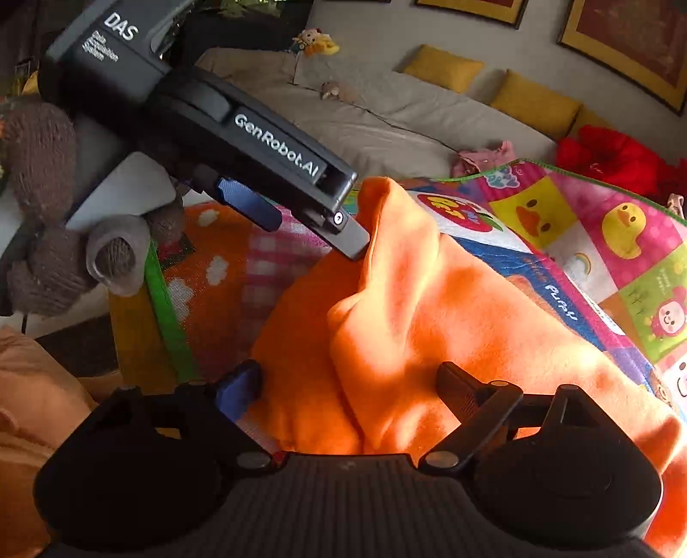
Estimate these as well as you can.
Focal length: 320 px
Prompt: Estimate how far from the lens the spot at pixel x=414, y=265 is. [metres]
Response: roughly 0.174 metres

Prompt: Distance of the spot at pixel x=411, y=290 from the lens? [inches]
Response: roughly 6.6 inches

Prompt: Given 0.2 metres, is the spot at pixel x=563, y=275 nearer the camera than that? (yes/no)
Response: no

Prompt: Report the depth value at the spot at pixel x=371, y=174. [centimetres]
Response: roughly 93.9 centimetres

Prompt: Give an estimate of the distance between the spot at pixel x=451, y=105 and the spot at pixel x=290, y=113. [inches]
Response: roughly 29.4 inches

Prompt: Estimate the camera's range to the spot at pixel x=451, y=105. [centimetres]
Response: roughly 128.1 centimetres

